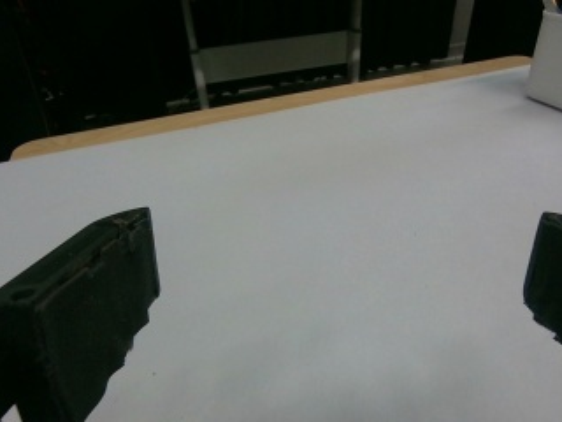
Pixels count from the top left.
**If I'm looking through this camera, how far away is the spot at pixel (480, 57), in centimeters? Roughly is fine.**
Depth: 143 cm.

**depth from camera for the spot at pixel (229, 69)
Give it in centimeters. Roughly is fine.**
It's about 170 cm away.

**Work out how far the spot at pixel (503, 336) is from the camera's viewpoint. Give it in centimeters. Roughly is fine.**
That's 19 cm.

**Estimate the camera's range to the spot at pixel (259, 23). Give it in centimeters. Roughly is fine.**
Roughly 170 cm from the viewpoint.

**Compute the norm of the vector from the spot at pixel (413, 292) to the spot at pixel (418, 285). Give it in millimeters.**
approx 7 mm

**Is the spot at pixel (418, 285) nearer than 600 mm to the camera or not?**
Yes.

